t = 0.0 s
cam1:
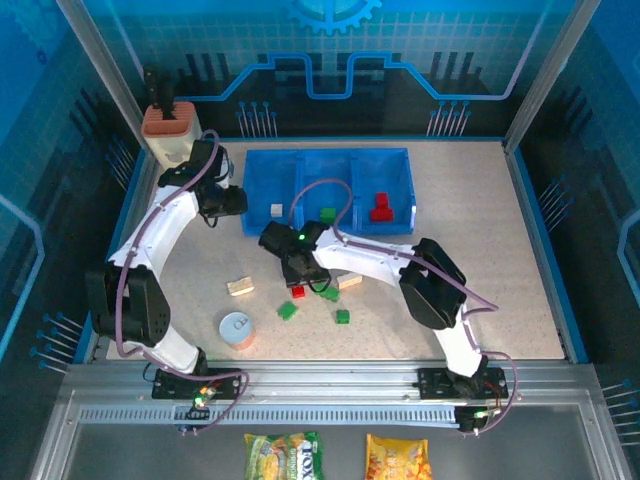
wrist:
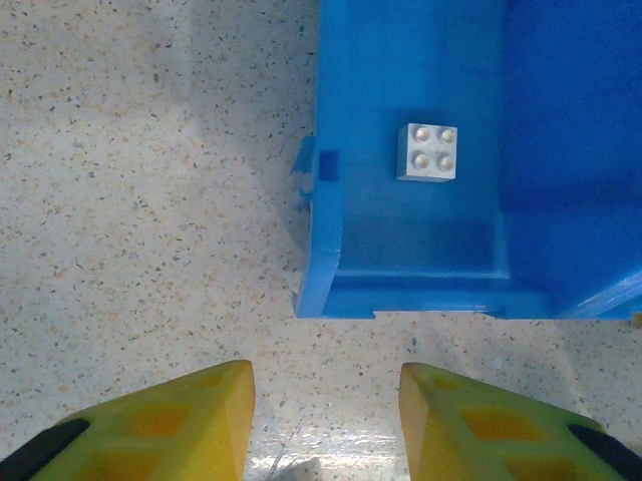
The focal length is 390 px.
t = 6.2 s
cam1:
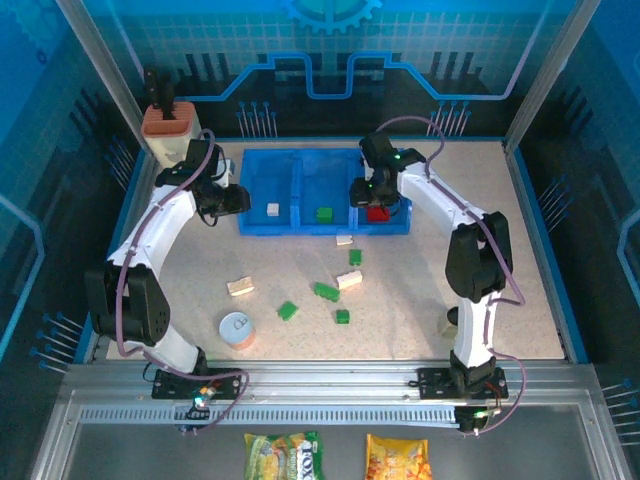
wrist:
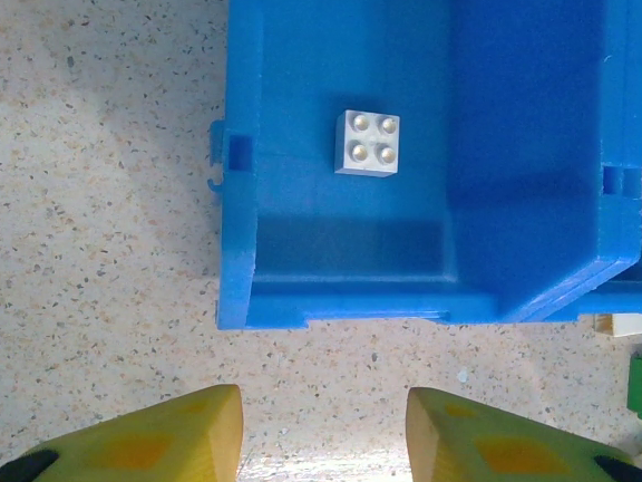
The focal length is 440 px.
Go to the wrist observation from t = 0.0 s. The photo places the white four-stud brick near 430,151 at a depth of 235 mm.
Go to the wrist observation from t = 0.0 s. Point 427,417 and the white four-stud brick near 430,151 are 192 mm apart.
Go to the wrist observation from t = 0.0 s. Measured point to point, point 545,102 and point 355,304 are 159 mm apart.
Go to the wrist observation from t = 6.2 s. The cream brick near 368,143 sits 238 mm from the camera.
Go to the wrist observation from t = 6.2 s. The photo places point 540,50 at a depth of 208 mm.
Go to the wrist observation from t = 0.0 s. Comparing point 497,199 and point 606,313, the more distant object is point 497,199.
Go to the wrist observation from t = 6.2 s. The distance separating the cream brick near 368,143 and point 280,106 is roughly 54 mm.
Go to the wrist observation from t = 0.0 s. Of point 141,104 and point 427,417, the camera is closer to point 427,417.
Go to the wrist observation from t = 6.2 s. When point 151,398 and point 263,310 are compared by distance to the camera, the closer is point 263,310.
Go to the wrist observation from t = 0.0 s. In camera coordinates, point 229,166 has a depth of 242 mm.
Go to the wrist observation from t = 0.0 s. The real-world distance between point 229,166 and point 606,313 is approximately 236 mm.
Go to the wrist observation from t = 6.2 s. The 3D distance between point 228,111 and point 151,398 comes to 171 mm.
